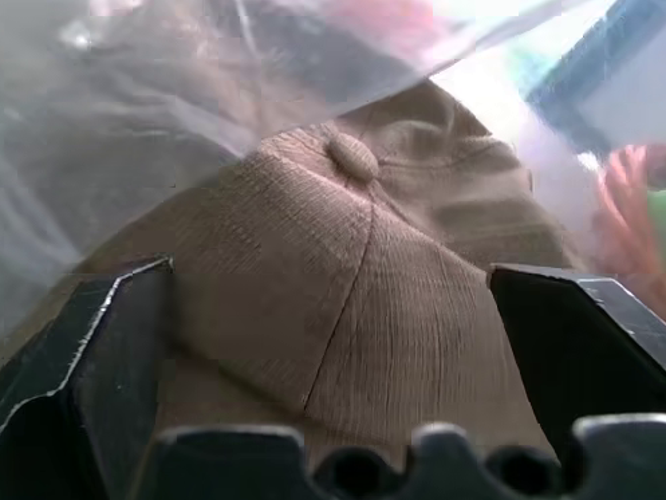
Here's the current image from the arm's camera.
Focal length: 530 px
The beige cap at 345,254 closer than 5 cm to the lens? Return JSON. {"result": false}
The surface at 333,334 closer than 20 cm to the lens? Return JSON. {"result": true}
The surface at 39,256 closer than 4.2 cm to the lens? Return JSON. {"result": false}
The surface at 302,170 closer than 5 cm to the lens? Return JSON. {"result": false}
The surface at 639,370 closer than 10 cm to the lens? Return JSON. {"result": true}
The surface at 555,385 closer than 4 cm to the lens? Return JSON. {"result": false}
